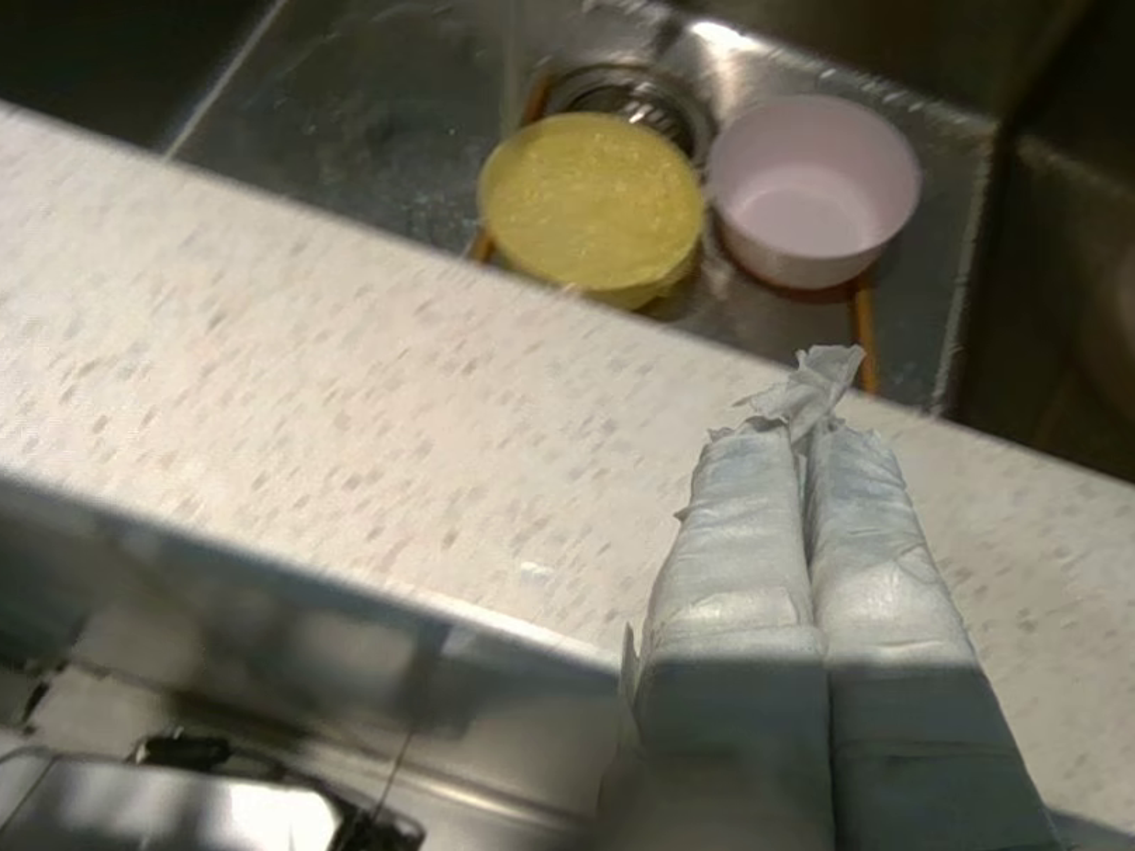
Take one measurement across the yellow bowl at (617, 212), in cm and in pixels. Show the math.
Physical size ≈ 12.4 cm
Endpoints: (485, 166), (697, 240)
Apparent size = sqrt((697 - 485)^2 + (240 - 166)^2) = 225 px
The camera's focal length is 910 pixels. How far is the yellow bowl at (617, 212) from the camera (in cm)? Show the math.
Distance = focal length * physical size / apparent size = 910 * 12.4 / 225 = 50.2 cm
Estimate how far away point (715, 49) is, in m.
0.60
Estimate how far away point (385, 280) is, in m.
0.26
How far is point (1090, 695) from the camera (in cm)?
24.2
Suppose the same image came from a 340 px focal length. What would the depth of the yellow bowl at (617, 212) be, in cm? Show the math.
Distance = focal length * physical size / apparent size = 340 * 12.4 / 225 = 18.7 cm
